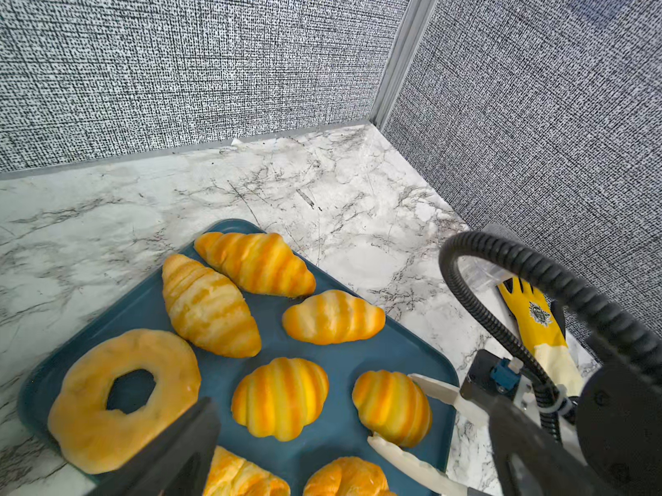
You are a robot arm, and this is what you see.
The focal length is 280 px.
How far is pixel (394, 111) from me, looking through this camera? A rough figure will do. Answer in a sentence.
I'd estimate 695 mm.
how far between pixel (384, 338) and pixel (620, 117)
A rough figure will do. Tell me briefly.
463 mm or so.
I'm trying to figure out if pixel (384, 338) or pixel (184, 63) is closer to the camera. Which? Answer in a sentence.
That's pixel (384, 338).
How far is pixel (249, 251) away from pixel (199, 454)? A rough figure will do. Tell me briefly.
Estimated: 256 mm.
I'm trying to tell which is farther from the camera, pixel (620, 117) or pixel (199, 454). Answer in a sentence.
My answer is pixel (620, 117).
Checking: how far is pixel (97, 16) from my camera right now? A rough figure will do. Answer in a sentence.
Its depth is about 343 mm.
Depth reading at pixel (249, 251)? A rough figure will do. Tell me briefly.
331 mm from the camera.
